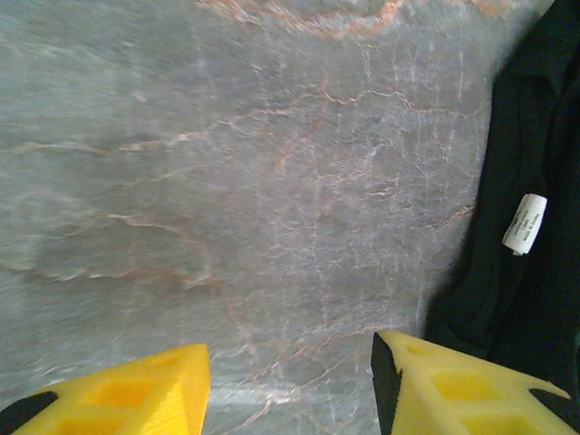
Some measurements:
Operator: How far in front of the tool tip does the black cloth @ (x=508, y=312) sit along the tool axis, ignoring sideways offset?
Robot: Approx. 91 millimeters.
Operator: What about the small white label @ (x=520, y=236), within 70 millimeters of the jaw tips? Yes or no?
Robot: No.
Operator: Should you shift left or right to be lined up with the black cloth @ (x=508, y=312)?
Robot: Hmm, right.
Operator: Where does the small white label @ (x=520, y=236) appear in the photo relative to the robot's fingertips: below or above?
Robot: In the photo, the small white label @ (x=520, y=236) is above the robot's fingertips.
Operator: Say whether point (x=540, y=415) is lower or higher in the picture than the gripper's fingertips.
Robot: Point (x=540, y=415) is lower in the picture.
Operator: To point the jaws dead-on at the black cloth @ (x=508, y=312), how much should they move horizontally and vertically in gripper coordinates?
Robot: Go 125 millimeters to the right and 64 millimeters down.
